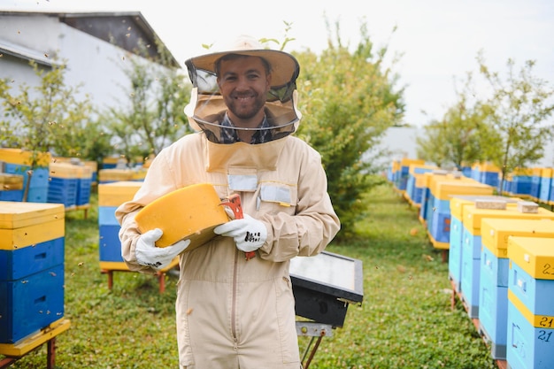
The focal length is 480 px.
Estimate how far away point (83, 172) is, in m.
8.52
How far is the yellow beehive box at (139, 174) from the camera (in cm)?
769.1
